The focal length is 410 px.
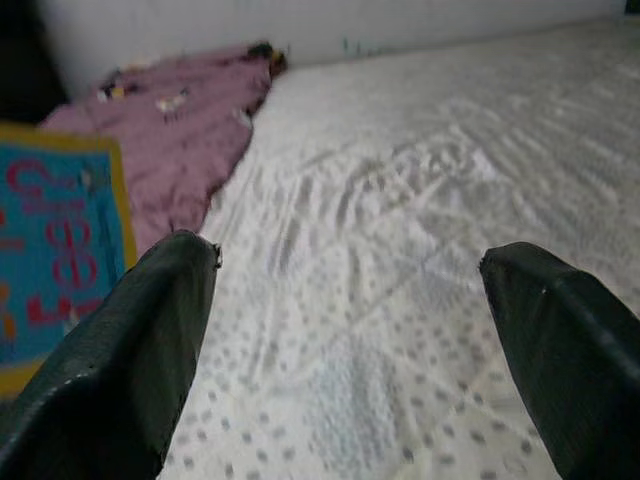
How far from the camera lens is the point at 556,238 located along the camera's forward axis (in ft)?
1.257

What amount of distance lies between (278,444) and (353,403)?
0.054m

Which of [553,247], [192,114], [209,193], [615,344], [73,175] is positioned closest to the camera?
[615,344]

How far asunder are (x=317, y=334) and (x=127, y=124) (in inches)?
31.24

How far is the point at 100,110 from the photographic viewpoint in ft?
3.406

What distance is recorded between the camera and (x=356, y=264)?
396 mm

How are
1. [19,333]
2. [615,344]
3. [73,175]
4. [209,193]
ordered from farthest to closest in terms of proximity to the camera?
[209,193] → [73,175] → [19,333] → [615,344]

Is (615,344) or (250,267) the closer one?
(615,344)

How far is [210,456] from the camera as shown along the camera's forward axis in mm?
249

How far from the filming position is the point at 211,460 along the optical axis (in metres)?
0.247

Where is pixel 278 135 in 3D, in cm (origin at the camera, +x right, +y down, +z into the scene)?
(-7.9, -19.0, 76.7)

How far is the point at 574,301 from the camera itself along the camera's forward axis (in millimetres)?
69

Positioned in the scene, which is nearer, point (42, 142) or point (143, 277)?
point (143, 277)

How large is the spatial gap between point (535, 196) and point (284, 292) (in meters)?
0.299

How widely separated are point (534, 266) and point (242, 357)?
268 mm

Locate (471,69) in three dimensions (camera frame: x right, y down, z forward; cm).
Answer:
(36.3, -40.3, 98.0)

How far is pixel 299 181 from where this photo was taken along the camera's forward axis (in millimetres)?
580

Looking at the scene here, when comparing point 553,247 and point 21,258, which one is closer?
point 21,258

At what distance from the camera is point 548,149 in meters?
0.550

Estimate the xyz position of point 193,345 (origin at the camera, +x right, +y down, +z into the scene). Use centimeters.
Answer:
(-2.7, 2.3, 8.5)

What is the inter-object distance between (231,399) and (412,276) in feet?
0.604

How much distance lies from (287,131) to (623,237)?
22.42 inches

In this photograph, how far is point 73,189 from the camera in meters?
0.282
